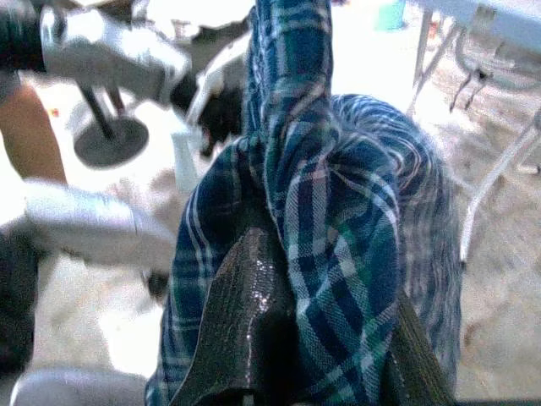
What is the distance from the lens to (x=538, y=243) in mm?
1055

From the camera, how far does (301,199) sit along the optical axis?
0.067 meters

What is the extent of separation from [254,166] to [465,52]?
105.2 centimetres

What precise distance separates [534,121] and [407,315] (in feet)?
3.613

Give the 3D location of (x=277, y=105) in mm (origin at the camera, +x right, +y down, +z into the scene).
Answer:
(2, -20, 72)

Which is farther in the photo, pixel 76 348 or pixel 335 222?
pixel 76 348

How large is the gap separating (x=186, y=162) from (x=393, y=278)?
1.048 metres

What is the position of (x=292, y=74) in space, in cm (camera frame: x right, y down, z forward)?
(0.5, -2.6, 7.1)

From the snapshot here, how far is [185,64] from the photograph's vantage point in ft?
1.180

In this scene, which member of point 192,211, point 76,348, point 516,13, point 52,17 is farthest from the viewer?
point 76,348

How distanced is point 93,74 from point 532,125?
1035 mm

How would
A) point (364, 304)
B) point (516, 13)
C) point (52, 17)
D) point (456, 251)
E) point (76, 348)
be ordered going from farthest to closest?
point (76, 348)
point (516, 13)
point (52, 17)
point (456, 251)
point (364, 304)

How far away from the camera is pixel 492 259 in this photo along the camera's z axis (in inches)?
40.38

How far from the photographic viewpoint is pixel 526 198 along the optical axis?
1157mm

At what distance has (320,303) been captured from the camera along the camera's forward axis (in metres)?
0.059

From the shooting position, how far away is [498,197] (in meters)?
1.160

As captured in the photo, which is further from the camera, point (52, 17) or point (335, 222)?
point (52, 17)

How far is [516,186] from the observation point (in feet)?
3.896

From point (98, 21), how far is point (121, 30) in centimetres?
2.1

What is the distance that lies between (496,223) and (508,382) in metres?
0.469

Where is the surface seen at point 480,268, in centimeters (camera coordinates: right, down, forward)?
(62.3, 20.6, 100.9)

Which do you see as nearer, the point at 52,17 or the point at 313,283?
the point at 313,283

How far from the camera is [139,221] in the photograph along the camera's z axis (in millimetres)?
492
